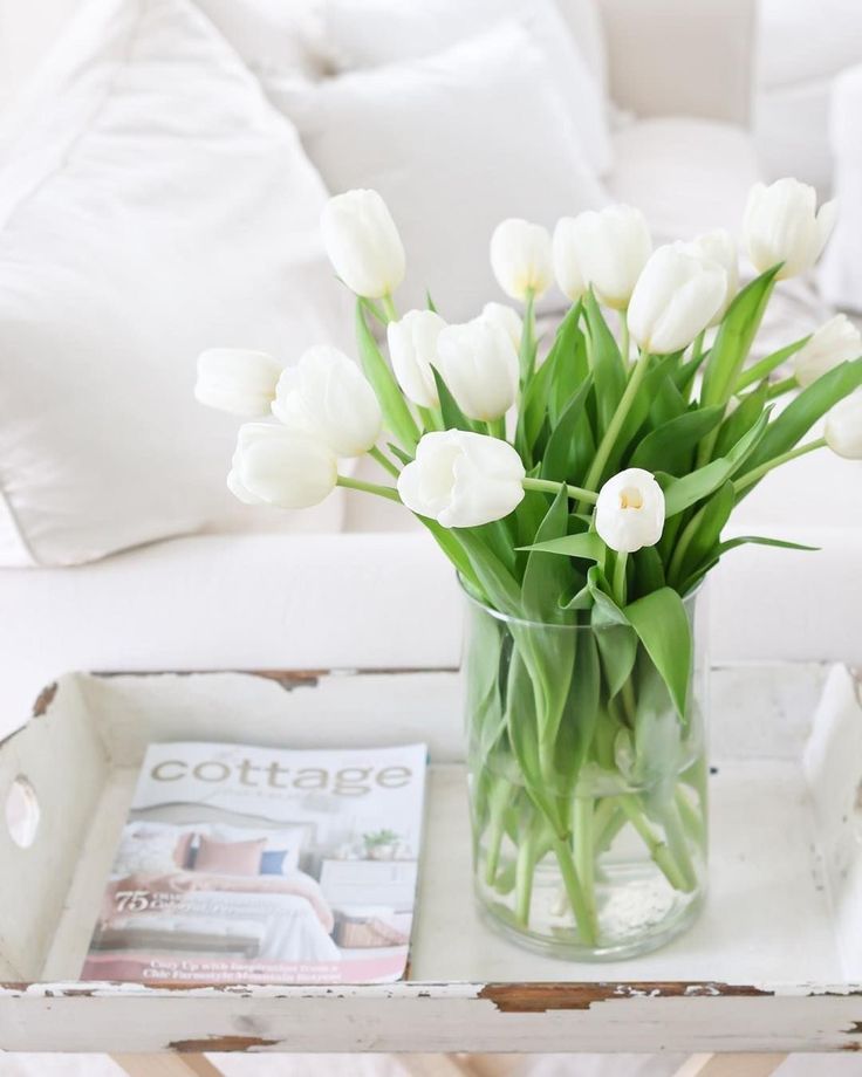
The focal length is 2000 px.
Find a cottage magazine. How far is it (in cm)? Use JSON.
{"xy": [265, 866], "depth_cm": 145.5}
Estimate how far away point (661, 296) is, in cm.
115.3
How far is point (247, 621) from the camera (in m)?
1.590
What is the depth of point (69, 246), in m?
1.651
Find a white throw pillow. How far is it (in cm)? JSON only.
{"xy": [451, 156], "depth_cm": 219.2}
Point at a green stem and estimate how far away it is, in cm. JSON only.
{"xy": [616, 424], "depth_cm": 120.0}
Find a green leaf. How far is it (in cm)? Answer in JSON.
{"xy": [384, 385], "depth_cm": 128.1}
